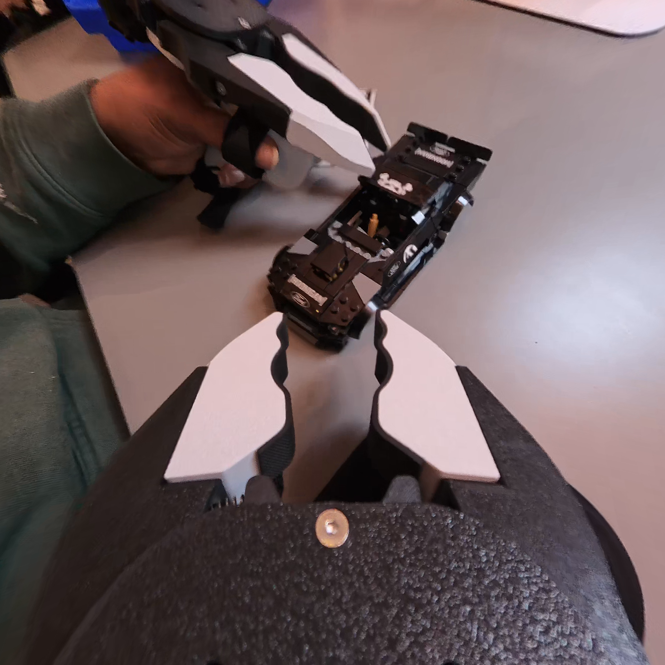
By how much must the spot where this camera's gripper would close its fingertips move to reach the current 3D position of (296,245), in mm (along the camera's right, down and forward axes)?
(-23, -48, 37)

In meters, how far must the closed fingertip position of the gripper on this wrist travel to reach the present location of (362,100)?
0.147

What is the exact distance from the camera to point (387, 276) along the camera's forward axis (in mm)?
167

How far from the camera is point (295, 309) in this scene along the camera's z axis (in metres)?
0.176

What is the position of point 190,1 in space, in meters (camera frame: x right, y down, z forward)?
(-0.074, -0.172, 0.145)

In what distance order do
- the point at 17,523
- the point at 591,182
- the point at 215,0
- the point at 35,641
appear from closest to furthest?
the point at 35,641 < the point at 17,523 < the point at 215,0 < the point at 591,182

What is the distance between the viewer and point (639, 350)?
0.154 meters

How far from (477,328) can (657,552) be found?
12.4 centimetres

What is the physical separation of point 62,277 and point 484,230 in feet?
1.217

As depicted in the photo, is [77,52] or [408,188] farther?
[77,52]

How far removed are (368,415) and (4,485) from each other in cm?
18.1

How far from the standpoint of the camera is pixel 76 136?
0.192 meters

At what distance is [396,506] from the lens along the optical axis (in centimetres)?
5.2

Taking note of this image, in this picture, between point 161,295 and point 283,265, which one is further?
point 161,295

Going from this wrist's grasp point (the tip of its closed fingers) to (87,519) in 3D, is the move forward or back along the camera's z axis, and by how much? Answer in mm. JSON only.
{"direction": "back", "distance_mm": 90}

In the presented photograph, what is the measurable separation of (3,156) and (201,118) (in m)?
0.152

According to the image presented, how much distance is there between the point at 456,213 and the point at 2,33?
34.60 inches

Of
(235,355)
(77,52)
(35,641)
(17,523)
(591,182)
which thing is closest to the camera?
(35,641)

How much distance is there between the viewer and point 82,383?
0.195 metres

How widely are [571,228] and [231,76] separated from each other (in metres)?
0.223

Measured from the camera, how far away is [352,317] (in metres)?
0.159

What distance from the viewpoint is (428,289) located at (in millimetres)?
186

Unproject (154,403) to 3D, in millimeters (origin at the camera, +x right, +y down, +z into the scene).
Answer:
(-119, 47, 186)

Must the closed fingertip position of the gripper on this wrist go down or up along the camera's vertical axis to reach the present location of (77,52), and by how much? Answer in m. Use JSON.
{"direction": "up", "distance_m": 0.393}

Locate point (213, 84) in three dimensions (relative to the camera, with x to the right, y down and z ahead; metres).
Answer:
(-0.062, -0.129, 0.145)

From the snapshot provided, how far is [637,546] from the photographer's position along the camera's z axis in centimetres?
12.5

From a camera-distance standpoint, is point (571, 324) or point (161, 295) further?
point (161, 295)
